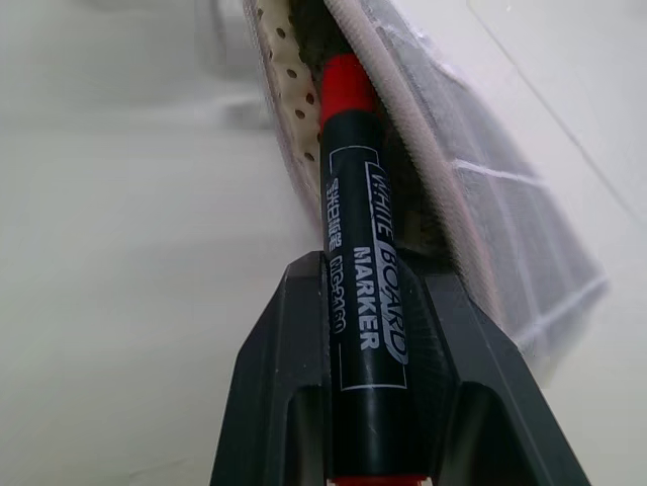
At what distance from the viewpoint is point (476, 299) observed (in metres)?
0.080

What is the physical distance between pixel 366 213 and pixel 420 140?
0.020 m

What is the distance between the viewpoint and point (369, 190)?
0.295 feet

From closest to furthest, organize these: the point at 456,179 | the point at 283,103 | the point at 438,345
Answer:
the point at 438,345, the point at 456,179, the point at 283,103

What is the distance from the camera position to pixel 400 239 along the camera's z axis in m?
0.099

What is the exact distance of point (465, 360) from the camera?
5.8cm

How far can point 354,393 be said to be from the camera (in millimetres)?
68

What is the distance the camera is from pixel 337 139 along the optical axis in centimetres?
9.9

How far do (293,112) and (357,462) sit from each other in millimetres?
93

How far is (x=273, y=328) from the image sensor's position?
0.066 metres

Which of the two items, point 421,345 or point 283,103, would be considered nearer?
point 421,345

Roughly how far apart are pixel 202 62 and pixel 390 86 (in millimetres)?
139

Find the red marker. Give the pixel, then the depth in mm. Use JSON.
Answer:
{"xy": [358, 253], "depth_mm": 81}

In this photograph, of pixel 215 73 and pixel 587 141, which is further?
pixel 587 141

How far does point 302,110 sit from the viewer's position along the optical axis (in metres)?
0.119

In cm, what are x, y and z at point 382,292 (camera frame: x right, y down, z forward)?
(1.2, 0.9, 7.6)

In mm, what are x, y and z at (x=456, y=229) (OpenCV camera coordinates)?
(29, -3, 83)

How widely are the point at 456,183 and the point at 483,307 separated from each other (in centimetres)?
2.6
